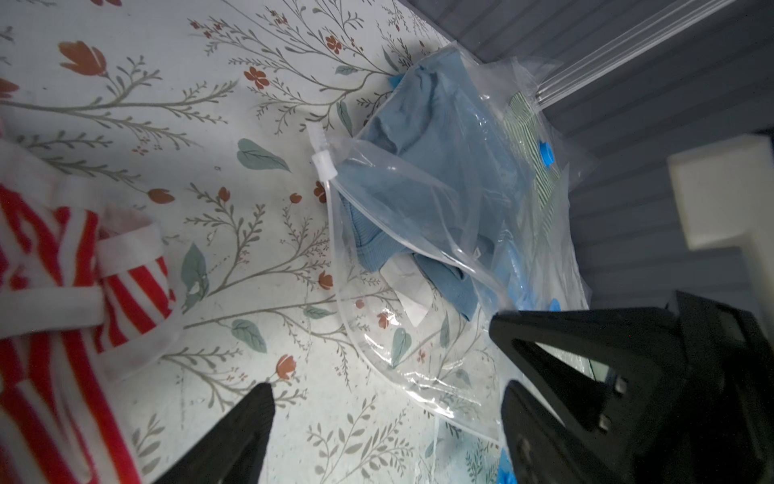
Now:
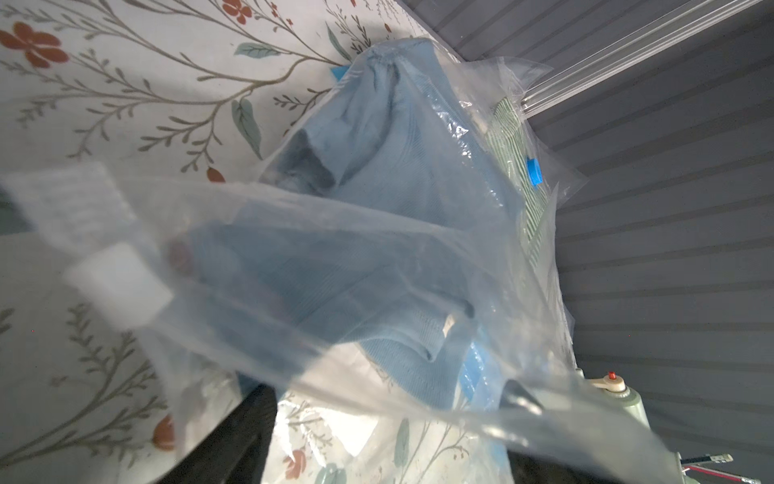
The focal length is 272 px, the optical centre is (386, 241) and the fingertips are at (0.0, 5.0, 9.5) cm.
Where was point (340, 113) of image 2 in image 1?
[398, 108]
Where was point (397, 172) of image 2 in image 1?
[436, 146]
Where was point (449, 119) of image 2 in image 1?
[471, 109]
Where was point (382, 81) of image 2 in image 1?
[426, 85]
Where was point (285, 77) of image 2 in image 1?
[361, 86]
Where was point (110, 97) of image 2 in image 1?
[286, 102]
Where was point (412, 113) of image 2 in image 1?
[446, 107]
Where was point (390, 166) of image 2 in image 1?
[432, 143]
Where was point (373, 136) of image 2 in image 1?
[420, 123]
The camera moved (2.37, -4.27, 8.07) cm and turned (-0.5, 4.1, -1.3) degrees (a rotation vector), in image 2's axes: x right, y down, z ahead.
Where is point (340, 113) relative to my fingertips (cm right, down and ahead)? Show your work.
In image 1: (398, 108)
Lens distortion: small
With the camera's turn undone = (398, 108) rotated by (0.5, -4.1, 1.3) degrees = (382, 105)
Parallax in x = 382 - 340 = 42 px
Pixels from centre = 382 - 386 = -4 px
Depth = (focal length · move right - pixels from centre · move ahead) / parallax = (272 · 2.37 - (-4) · 8.07) / 42 = (644.64 - (-32.28)) / 42 = 676.92 / 42 = 16.1 cm
Right of the camera ≈ -2.7 cm
Down from the camera ≈ -7.1 cm
Offset = (right, down, depth) - fingertips = (-2.7, -7.1, 16.1) - (0.0, 5.0, 9.5) = (-2.7, -12.1, 6.6) cm
Between the fingers? no
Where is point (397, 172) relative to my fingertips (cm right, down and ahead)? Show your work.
In image 1: (436, 146)
Lens distortion: small, but non-square pixels can throw off triangulation
Depth by eye ≈ 17.6 cm
Right of the camera ≈ 0.7 cm
Down from the camera ≈ -4.2 cm
Offset = (right, down, depth) - fingertips = (0.7, -4.2, 17.6) - (0.0, 5.0, 9.5) = (0.7, -9.2, 8.1) cm
Between the fingers? no
